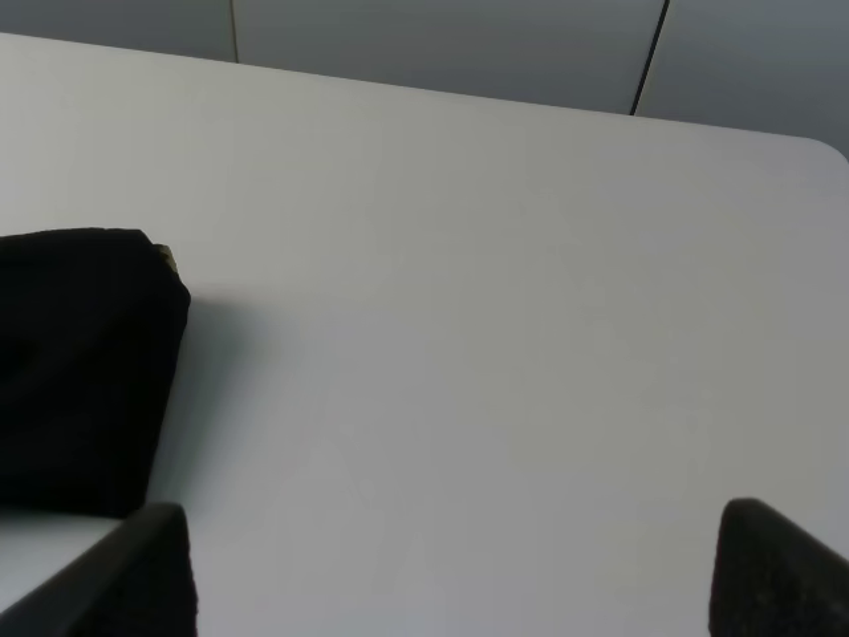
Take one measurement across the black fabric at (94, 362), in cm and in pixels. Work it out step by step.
Real size ≈ 13.8 cm
Edges: (94, 230), (94, 514)
Apparent size = 514 - 230 = 284 px
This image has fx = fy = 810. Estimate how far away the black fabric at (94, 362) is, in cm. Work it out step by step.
Depth = focal length × real size / apparent size = 810 × 13.8 / 284 = 39.4 cm
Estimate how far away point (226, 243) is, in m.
0.513
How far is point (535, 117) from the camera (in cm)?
64.9
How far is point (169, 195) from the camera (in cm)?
53.7
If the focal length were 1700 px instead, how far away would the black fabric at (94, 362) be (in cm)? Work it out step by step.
Depth = focal length × real size / apparent size = 1700 × 13.8 / 284 = 82.6 cm
